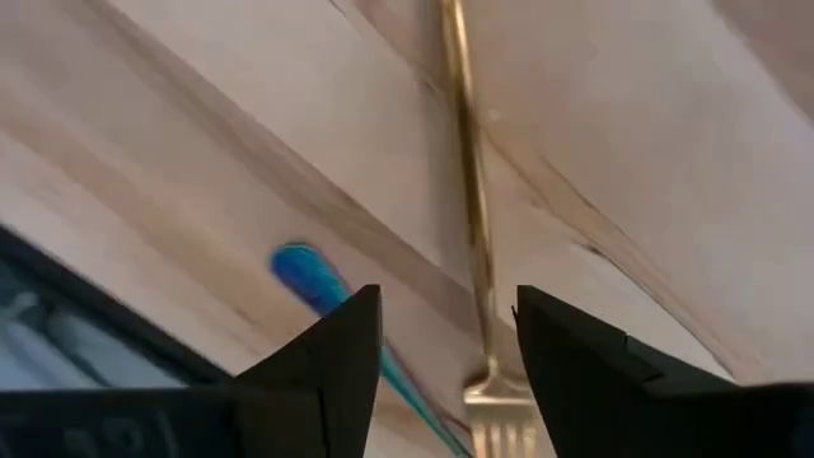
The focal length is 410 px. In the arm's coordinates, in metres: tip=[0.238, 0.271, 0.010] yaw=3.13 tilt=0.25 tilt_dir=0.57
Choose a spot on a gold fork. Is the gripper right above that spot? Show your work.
Gold fork: pixel (477, 256)
Spot straight below the gripper: (461, 265)
Gap right in the picture ≈ 0.005 m
Gap up in the picture ≈ 0.004 m
Picture right, in the arm's axes = (cos(yaw), sin(yaw)) = (cos(3.13), sin(3.13)) = (-1.000, 0.012)
Picture up, in the arm's axes = (-sin(yaw), cos(yaw)) = (-0.012, -1.000)
Move = gap right × picture right + gap up × picture up = 0.005 × (-1.000, 0.012) + 0.004 × (-0.012, -1.000) = (-0.005, -0.004) m
New position = tip + move = (0.238, 0.271) + (-0.005, -0.004) = (0.233, 0.267) m
Distance to move = √((-0.005)² + (-0.004)²) = 0.006 m
Lined up (within 0.02 m)? 0.006 < 0.02, so yes
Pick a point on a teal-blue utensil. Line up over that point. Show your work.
Teal-blue utensil: pixel (307, 272)
Spot straight below the gripper: (461, 265)
Gap right in the picture ≈ -0.048 m
Gap up in the picture ≈ -0.007 m
Picture right, in the arm's axes = (cos(yaw), sin(yaw)) = (cos(3.13), sin(3.13)) = (-1.000, 0.012)
Picture up, in the arm's axes = (-sin(yaw), cos(yaw)) = (-0.012, -1.000)
Move = gap right × picture right + gap up × picture up = -0.048 × (-1.000, 0.012) + (-0.007) × (-0.012, -1.000) = (0.048, 0.006) m
New position = tip + move = (0.238, 0.271) + (0.048, 0.006) = (0.286, 0.277) m
Distance to move = √(0.048² + 0.006²) = 0.048 m
Already lined up (within 0.02 m)? 0.048 ≥ 0.02, so no
